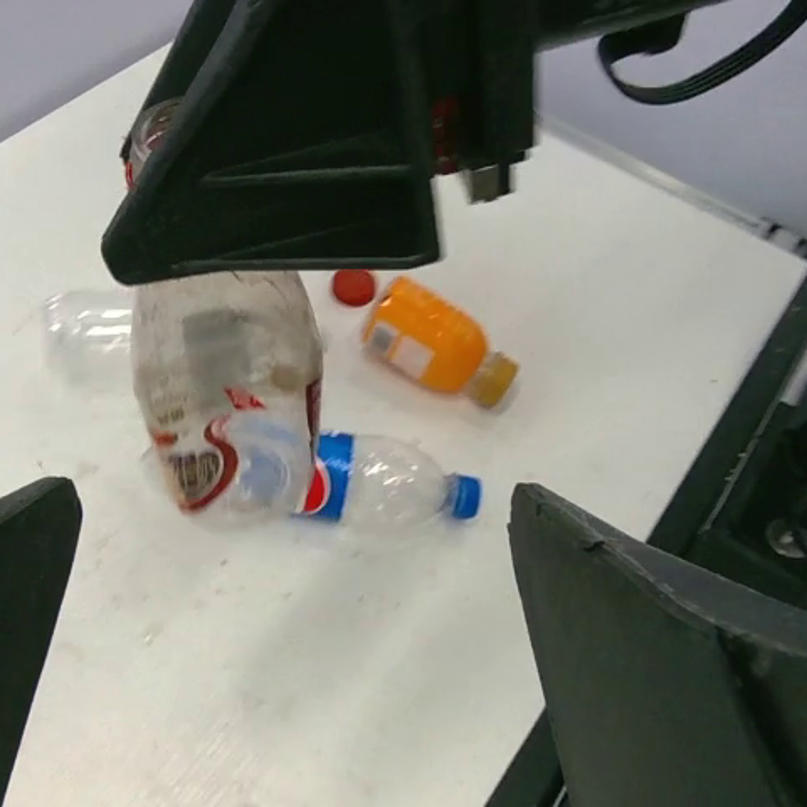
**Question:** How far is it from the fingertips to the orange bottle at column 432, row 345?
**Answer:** 41.5 cm.

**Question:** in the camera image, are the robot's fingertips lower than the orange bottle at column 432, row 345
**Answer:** Yes.

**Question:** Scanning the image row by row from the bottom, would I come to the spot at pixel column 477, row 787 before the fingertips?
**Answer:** Yes.

